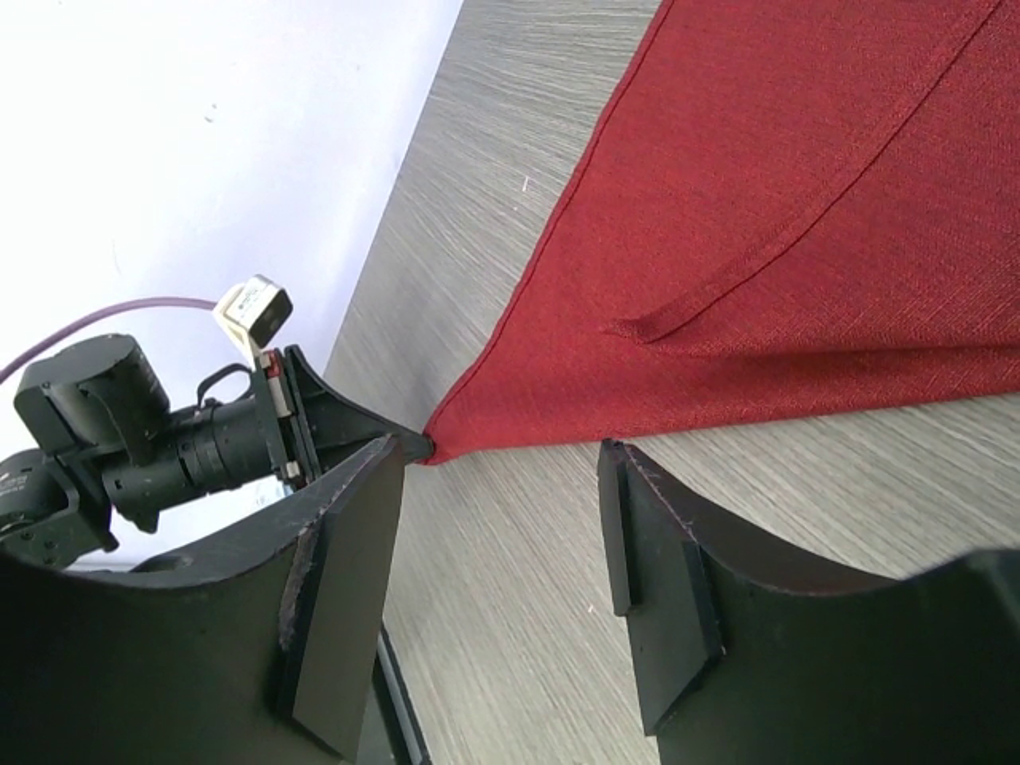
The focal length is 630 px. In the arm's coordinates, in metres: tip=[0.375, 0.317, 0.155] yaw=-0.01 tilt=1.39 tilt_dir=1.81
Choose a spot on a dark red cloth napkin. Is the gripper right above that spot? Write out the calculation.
Dark red cloth napkin: pixel (781, 238)
Spot straight below the gripper: (802, 519)
Gap right in the image ≈ 0.017 m (measured parallel to the ground, though from here the point appears left of the landing spot)
Gap up in the image ≈ 0.108 m
Image right, in the arm's axes = (cos(yaw), sin(yaw)) = (cos(-0.01), sin(-0.01)) = (1.000, -0.010)
Image up, in the arm's axes = (-sin(yaw), cos(yaw)) = (0.010, 1.000)
Move = gap right × image right + gap up × image up = 0.017 × (1.000, -0.010) + 0.108 × (0.010, 1.000) = (0.018, 0.108) m
New position = tip + move = (0.375, 0.317) + (0.018, 0.108) = (0.393, 0.425) m
Length of the move = √(0.018² + 0.108²) = 0.109 m
Lined up (within 0.02 m)? 0.109 ≥ 0.02, so no
